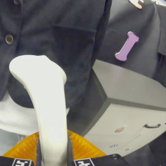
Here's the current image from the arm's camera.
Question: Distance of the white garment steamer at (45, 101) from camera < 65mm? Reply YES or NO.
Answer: NO.

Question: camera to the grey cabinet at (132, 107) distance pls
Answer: 23.9cm.

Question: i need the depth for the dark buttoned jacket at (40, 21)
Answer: 18.5cm.

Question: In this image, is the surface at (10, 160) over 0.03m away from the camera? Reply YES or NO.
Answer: YES.

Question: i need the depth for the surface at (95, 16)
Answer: 21.3cm.

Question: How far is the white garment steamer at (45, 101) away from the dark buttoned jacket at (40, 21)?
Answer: 19.6cm.

